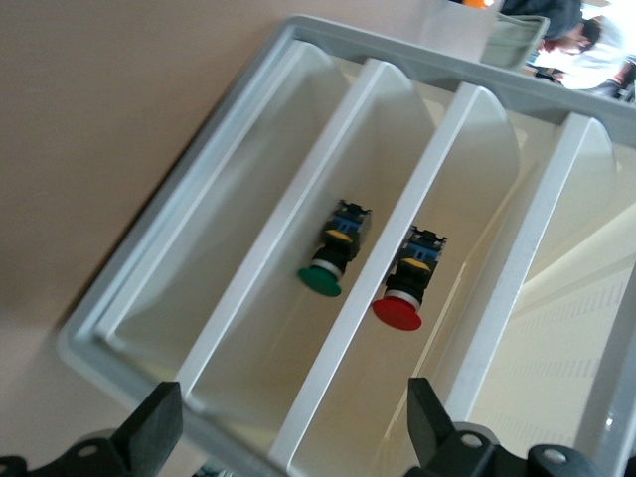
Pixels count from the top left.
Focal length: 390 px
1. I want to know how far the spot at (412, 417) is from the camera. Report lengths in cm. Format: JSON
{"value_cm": 14.1}
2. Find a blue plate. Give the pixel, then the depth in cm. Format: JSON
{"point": null, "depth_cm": null}
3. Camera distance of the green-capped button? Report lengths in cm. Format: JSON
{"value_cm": 32.1}
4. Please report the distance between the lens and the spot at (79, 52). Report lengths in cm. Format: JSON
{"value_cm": 17.8}
